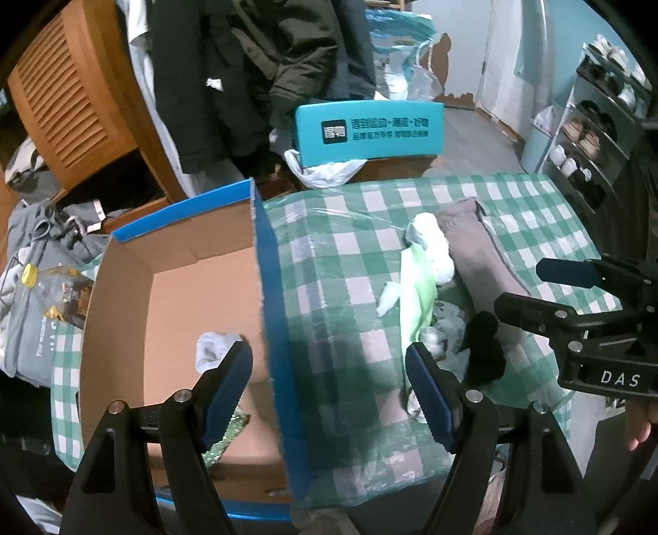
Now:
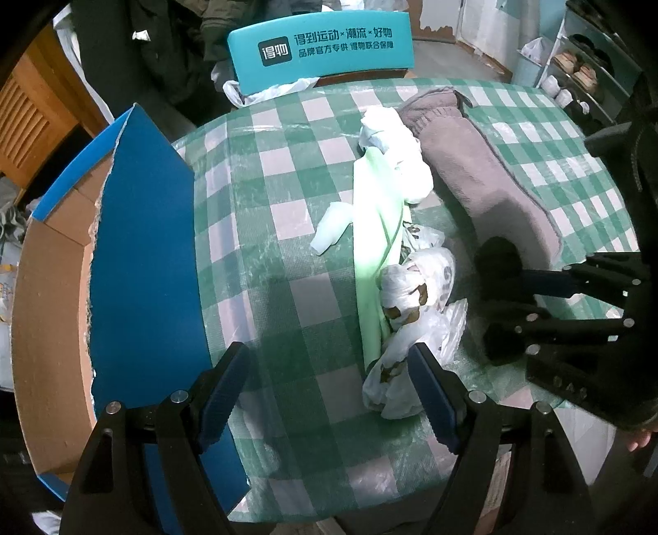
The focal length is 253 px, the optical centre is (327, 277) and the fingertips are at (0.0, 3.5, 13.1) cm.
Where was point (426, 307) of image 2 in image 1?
[447, 352]
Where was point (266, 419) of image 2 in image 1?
[337, 424]
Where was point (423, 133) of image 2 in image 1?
[449, 234]
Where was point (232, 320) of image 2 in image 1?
[319, 356]
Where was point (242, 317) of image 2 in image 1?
[327, 354]
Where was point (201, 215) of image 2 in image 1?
[288, 275]
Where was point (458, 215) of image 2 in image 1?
[468, 293]
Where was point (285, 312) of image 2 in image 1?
[356, 353]
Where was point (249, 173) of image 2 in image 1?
[327, 249]
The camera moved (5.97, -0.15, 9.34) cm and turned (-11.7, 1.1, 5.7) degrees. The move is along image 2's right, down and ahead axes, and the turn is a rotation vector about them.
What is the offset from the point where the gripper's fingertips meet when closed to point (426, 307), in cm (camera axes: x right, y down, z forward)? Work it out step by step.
In image 1: (447, 352)
Lens distortion: too large to triangulate
Depth by eye ~ 13.5 cm
Right of the camera ~ 5.6 cm
Down from the camera ~ 1.7 cm
From the fingertips = (right, down, depth) - fingertips = (5.6, 1.7, 13.5) - (0.0, 3.5, 13.1) = (5.6, -1.8, 0.4) cm
Between the fingers? no
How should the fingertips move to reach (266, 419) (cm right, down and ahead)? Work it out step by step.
In image 1: (337, 424)
Lens distortion: too large to triangulate
Depth by eye ~ 14.8 cm
Right of the camera ~ -4.1 cm
Down from the camera ~ 9.6 cm
From the fingertips = (right, down, depth) - fingertips = (-4.1, 9.6, 14.8) - (0.0, 3.5, 13.1) = (-4.1, 6.1, 1.7) cm
Between the fingers? no
